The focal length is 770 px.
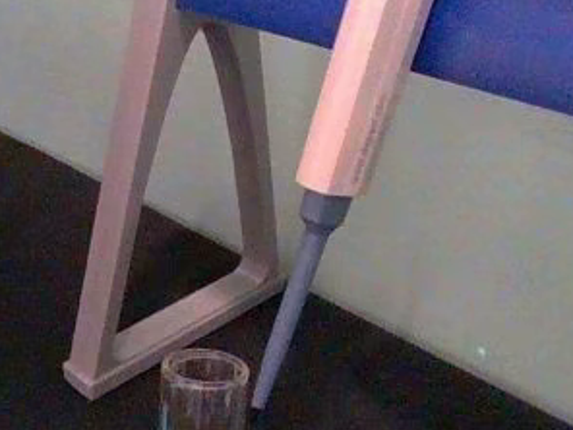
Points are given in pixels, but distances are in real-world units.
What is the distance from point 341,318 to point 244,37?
0.195 m

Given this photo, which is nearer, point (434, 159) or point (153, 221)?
point (434, 159)

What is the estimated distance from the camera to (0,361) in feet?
1.385

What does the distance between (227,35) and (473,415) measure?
0.240m

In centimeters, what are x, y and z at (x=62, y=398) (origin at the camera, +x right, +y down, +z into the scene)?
(-12.2, 10.0, 40.2)

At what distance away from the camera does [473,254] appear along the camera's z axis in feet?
1.447

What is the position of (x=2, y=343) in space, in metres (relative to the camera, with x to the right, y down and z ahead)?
(-0.169, 0.077, 0.434)

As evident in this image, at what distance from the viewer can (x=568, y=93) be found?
0.253 metres

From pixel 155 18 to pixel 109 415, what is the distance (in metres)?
0.206

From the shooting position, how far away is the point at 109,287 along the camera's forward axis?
0.384 meters

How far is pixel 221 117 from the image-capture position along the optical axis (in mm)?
527

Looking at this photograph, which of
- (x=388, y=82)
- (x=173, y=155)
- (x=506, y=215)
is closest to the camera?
(x=388, y=82)

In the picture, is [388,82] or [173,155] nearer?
[388,82]

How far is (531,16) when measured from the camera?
0.843 feet

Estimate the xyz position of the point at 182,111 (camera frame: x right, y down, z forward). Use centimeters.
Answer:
(-7.5, -7.5, 54.9)

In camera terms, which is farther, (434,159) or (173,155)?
(173,155)

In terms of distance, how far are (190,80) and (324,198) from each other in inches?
11.19

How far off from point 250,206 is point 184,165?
0.111m

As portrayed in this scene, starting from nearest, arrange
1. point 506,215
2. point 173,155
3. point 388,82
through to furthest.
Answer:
point 388,82 < point 506,215 < point 173,155

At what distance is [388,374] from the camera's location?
1.473 ft

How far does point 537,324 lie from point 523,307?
0.011m

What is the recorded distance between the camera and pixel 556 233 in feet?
1.338

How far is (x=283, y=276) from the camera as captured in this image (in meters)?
0.521
